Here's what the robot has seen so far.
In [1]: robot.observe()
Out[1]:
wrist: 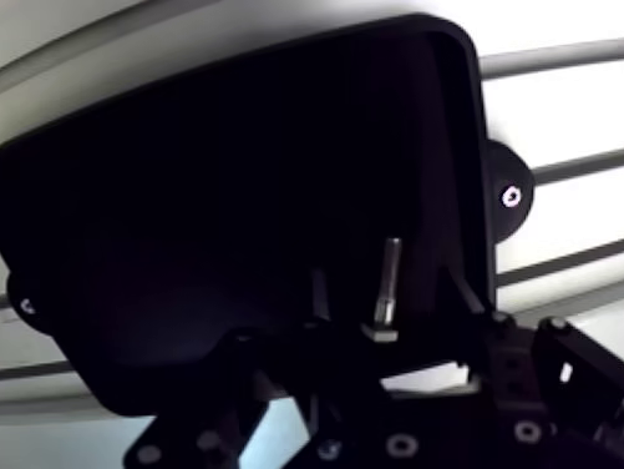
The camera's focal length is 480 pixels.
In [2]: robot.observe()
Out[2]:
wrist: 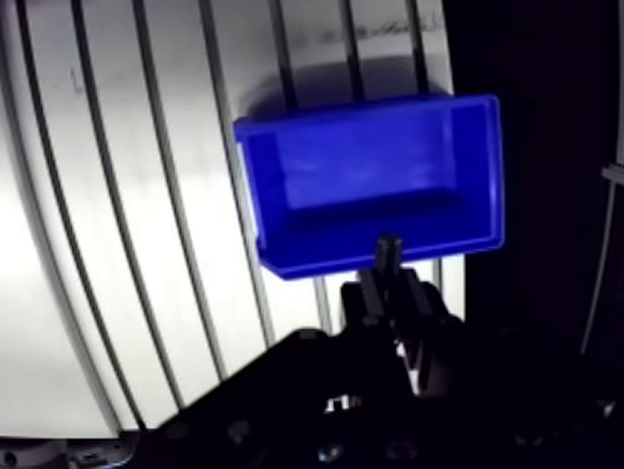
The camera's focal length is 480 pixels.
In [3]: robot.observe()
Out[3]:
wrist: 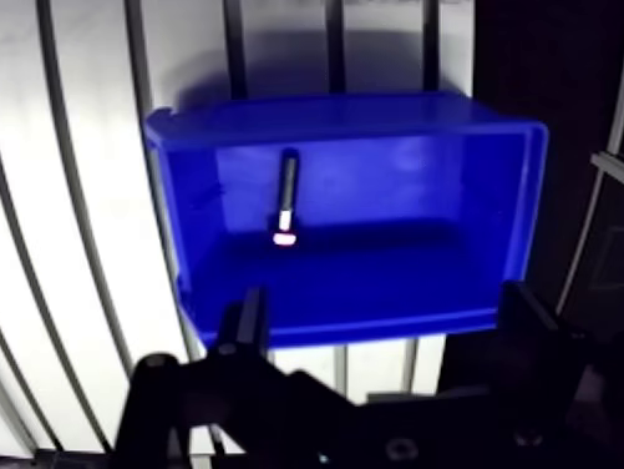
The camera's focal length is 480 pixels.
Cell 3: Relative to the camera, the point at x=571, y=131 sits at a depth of 126.9 cm.
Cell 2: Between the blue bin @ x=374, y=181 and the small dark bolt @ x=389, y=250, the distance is 20.2 cm.
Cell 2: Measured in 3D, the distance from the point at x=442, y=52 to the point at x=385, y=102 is 7.2 cm.
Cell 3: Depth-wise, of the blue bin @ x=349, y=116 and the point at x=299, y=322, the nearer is the blue bin @ x=349, y=116.
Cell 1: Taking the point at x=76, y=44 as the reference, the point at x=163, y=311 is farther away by 3.8 cm.
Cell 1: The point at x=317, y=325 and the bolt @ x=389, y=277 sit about 6.0 cm from each other.
